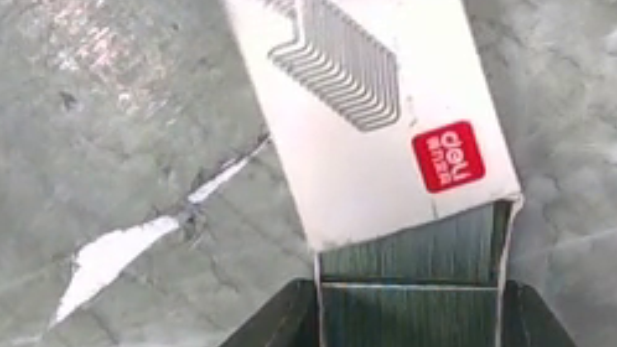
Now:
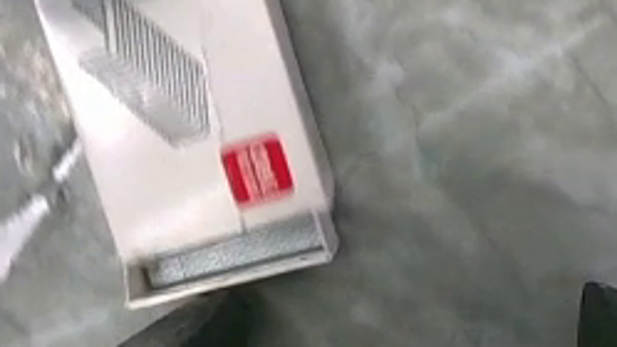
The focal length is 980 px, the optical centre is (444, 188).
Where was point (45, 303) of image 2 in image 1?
[143, 317]
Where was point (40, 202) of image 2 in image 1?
[168, 221]
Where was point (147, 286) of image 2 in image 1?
moved
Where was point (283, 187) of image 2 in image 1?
moved
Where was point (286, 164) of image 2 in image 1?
moved
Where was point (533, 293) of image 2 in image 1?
out of view
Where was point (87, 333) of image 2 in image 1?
out of view
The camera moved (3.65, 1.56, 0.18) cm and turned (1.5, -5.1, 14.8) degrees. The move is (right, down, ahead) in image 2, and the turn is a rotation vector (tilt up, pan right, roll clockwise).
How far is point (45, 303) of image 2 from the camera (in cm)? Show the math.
In image 1: (143, 317)
Lens distortion: small
Without the rotation = (143, 317) rotated by (-1.5, 5.1, -14.8) degrees = (279, 400)
Shift in x = 279 - 45 = 234 px
Pixels from centre = 279 - 444 = -165 px
Depth = (focal length * move right - pixels from centre * move ahead) / shift = (980 * 3.65 - (-165) * 0.18) / 234 = (3577 - (-29.7)) / 234 = 3606.7 / 234 = 15.4 cm
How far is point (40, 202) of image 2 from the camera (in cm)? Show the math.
In image 1: (168, 221)
Lens distortion: small
Without the rotation = (168, 221) rotated by (-1.5, 5.1, -14.8) degrees = (279, 303)
Shift in x = 279 - 40 = 239 px
Pixels from centre = 279 - 444 = -165 px
Depth = (focal length * move right - pixels from centre * move ahead) / shift = (980 * 3.65 - (-165) * 0.18) / 239 = (3577 - (-29.7)) / 239 = 3606.7 / 239 = 15.1 cm
